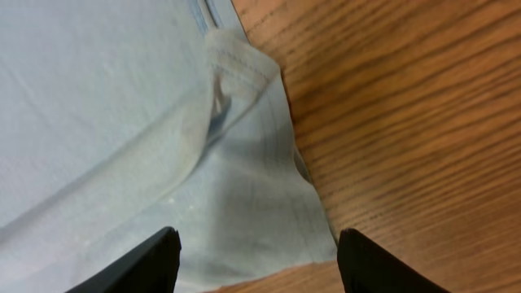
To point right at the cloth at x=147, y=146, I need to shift 0.07 m left and 0.00 m up.
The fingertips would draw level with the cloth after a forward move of 0.07 m.
